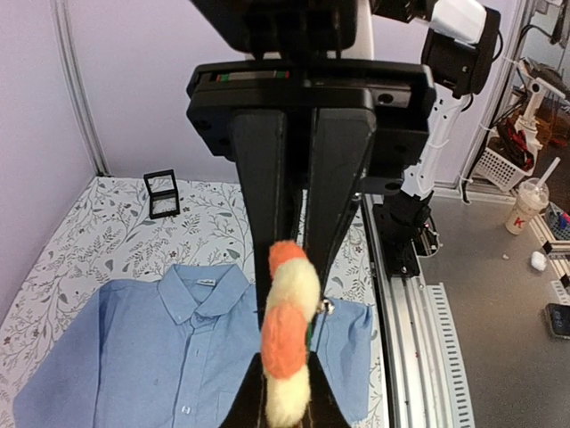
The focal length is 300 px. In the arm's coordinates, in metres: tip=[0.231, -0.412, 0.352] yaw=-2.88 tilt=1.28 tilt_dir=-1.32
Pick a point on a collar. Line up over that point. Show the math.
Collar: pixel (232, 284)
Where the gripper would land: (283, 363)
Gap right in the picture ≈ -0.073 m
Gap up in the picture ≈ 0.250 m
Picture right, in the arm's axes = (cos(yaw), sin(yaw)) = (cos(-2.88), sin(-2.88)) = (-0.966, -0.259)
Picture up, in the arm's axes = (-sin(yaw), cos(yaw)) = (0.259, -0.966)
Move = gap right × picture right + gap up × picture up = -0.073 × (-0.966, -0.259) + 0.250 × (0.259, -0.966) = (0.135, -0.223) m
Goal = tip + move = (0.231, -0.412) + (0.135, -0.223) = (0.366, -0.635) m
Distance to move = √(0.135² + (-0.223)²) = 0.261 m
Already lined up (within 0.02 m)? 0.261 ≥ 0.02, so no
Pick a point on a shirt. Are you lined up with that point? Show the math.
Shirt: pixel (157, 354)
Where the gripper would land: (283, 363)
Gap right in the picture ≈ -0.178 m
Gap up in the picture ≈ 0.115 m
Picture right, in the arm's axes = (cos(yaw), sin(yaw)) = (cos(-2.88), sin(-2.88)) = (-0.966, -0.259)
Picture up, in the arm's axes = (-sin(yaw), cos(yaw)) = (0.259, -0.966)
Move = gap right × picture right + gap up × picture up = -0.178 × (-0.966, -0.259) + 0.115 × (0.259, -0.966) = (0.202, -0.065) m
Goal = tip + move = (0.231, -0.412) + (0.202, -0.065) = (0.433, -0.477) m
Distance to move = √(0.202² + (-0.065)²) = 0.212 m
Lined up (within 0.02 m)? 0.212 ≥ 0.02, so no
